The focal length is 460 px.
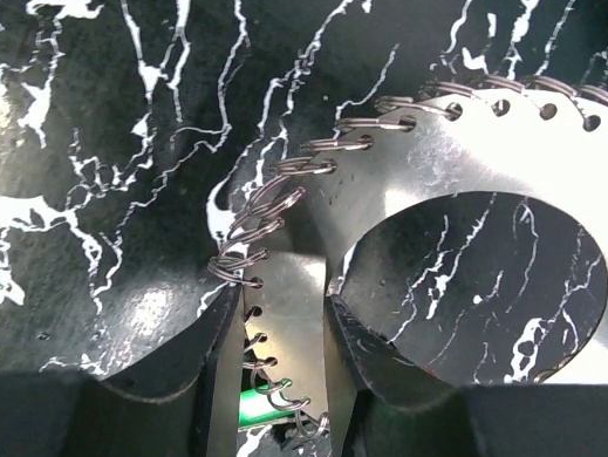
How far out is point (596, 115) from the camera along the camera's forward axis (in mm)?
112

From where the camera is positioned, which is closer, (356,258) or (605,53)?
(356,258)

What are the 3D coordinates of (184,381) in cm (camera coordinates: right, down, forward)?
(-2.0, 2.5, 7.4)

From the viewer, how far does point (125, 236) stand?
0.604ft

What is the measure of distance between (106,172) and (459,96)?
0.433 feet

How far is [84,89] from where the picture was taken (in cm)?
16.8

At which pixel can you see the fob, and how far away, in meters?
(479,156), 0.118 meters

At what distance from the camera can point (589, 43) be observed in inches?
10.40

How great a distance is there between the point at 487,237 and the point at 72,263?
215mm

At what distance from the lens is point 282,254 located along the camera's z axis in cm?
13.8

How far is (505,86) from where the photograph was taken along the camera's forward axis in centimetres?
11.2

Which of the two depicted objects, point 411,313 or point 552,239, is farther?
point 552,239

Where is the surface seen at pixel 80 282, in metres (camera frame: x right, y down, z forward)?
(-0.090, 0.022, 0.181)

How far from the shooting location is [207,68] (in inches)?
7.25

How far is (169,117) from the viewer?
18.2cm

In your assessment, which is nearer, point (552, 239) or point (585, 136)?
point (585, 136)

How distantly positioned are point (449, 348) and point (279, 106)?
0.564ft

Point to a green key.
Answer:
[257,406]

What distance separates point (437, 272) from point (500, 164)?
0.468 ft
